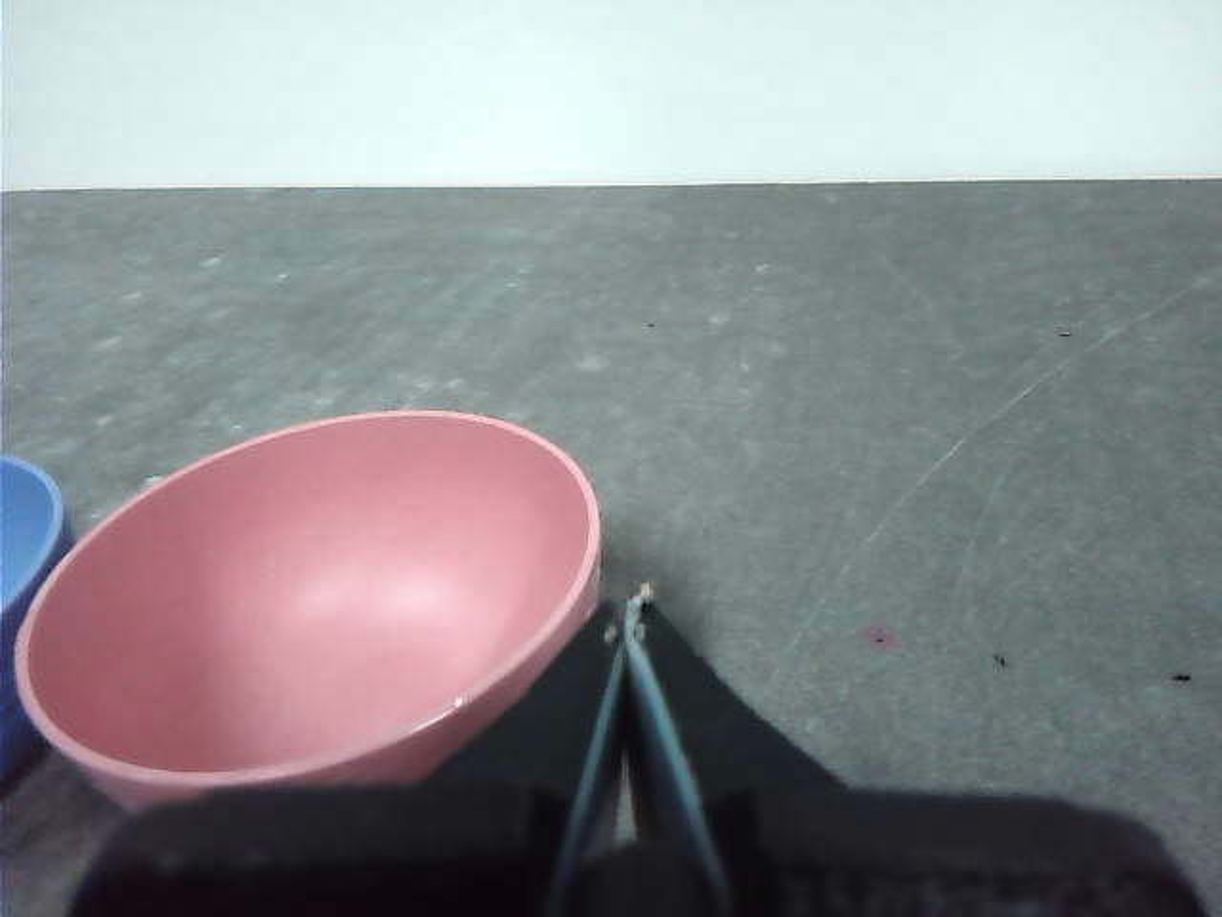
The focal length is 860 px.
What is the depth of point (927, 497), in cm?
35.5
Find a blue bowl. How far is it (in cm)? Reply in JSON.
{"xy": [31, 497], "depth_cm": 29.2}
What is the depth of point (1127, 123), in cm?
66.5
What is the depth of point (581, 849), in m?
0.085
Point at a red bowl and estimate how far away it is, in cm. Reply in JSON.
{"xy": [329, 600], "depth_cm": 30.4}
